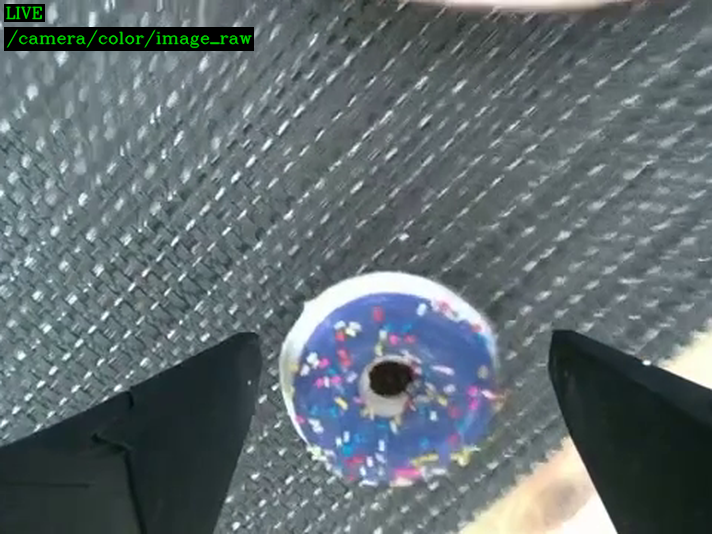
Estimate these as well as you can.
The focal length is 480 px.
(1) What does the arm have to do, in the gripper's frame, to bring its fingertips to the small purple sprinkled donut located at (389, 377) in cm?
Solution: left by 0.5, down by 0.3, back by 0.4
